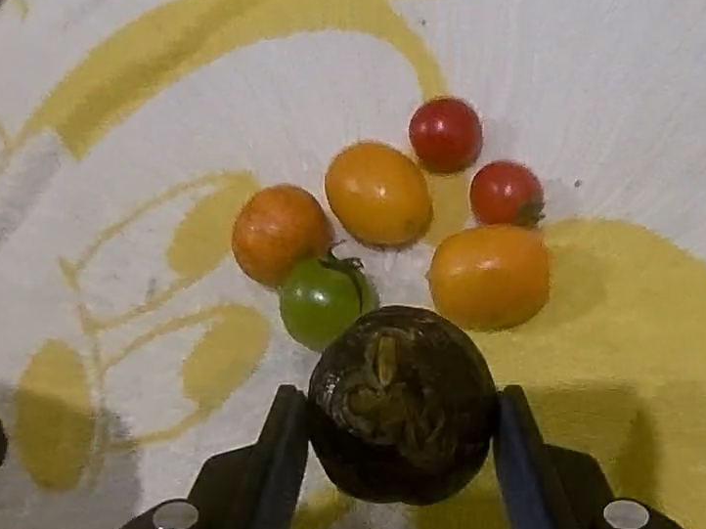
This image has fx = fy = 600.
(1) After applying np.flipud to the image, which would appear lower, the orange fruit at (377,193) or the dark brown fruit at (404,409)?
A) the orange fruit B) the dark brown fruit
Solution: A
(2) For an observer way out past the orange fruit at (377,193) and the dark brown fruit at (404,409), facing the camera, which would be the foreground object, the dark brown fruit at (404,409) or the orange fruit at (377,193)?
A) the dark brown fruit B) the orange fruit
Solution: B
